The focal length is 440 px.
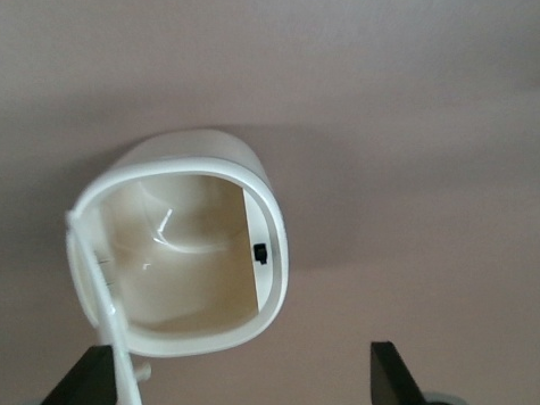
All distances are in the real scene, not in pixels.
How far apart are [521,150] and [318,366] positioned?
0.979 ft

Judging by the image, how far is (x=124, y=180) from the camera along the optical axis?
0.812 ft

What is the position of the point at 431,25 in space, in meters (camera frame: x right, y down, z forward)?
(0.135, -0.148, 0.359)

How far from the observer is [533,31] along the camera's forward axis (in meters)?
0.367

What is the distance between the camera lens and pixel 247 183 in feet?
0.828

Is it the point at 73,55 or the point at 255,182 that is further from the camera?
the point at 73,55

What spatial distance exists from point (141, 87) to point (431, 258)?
0.317m

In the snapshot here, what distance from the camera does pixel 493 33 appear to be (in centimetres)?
36.5

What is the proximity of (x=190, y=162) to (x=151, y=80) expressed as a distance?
5.60 inches

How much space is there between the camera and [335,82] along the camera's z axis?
0.369 meters

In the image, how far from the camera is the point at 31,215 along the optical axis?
0.388m

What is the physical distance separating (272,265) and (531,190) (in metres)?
0.297

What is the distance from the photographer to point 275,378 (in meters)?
0.474

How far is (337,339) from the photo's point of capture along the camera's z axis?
46.3cm

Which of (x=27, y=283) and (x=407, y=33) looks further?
(x=27, y=283)

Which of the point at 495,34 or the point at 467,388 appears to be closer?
the point at 495,34

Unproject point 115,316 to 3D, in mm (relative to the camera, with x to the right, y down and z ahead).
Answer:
(-95, 70, 272)

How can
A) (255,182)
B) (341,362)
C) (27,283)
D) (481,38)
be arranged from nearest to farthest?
(255,182), (481,38), (27,283), (341,362)

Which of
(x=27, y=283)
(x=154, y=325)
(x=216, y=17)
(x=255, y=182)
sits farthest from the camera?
(x=27, y=283)

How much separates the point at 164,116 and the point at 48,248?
16.4cm

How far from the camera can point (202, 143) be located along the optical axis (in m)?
0.300

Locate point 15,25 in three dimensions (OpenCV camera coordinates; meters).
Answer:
(-0.197, -0.137, 0.333)

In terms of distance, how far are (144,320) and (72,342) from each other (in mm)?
189
